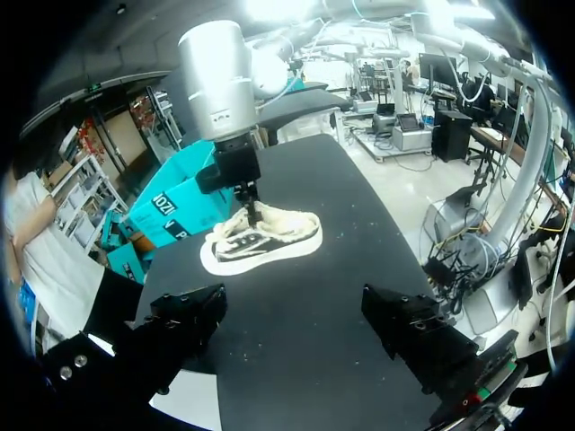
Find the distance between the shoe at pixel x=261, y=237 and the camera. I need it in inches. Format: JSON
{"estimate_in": 12.4}
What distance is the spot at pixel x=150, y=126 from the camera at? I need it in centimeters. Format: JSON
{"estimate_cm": 262.9}
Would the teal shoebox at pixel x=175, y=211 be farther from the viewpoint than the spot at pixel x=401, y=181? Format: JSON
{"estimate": false}
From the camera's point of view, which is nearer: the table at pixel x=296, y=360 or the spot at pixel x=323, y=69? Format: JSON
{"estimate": "table at pixel x=296, y=360"}
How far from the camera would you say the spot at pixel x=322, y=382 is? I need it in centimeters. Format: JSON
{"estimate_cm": 19.7}
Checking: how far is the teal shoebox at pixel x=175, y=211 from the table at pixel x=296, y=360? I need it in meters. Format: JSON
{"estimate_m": 0.439}
